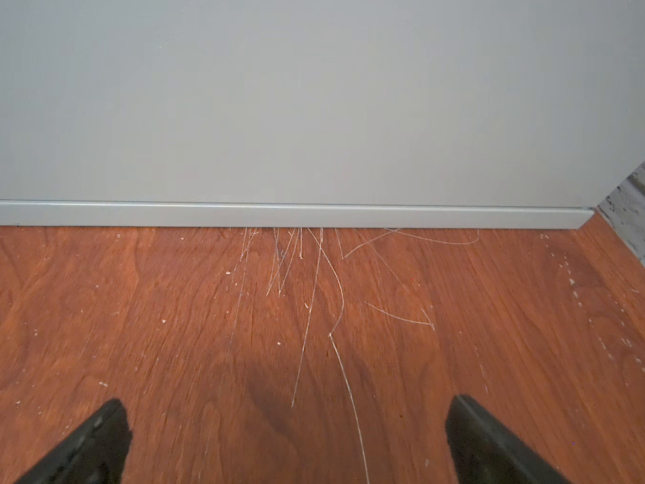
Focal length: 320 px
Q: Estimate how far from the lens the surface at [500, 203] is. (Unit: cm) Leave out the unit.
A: 26.2
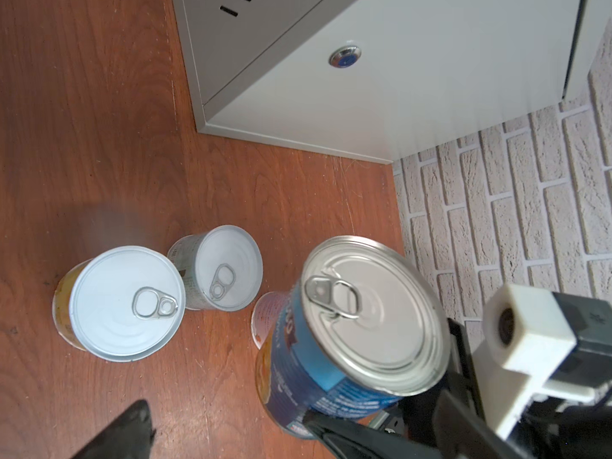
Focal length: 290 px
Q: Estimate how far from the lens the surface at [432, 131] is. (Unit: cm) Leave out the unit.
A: 55.2
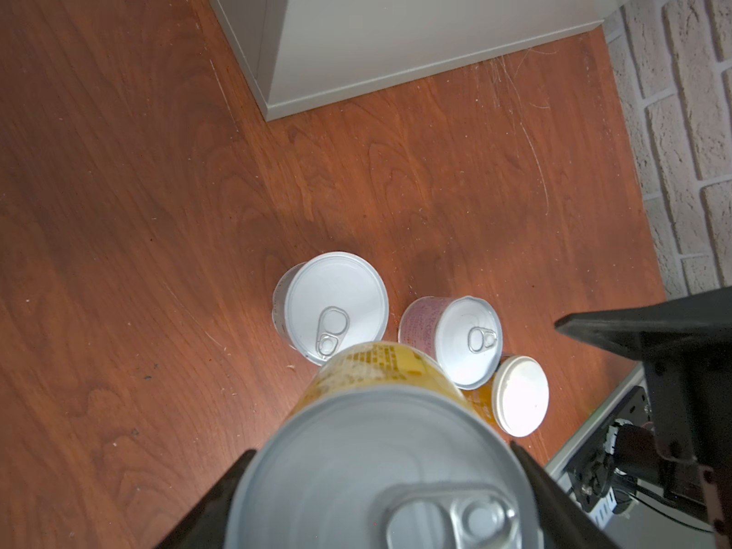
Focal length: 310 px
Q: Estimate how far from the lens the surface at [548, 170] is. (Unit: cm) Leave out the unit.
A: 40.9
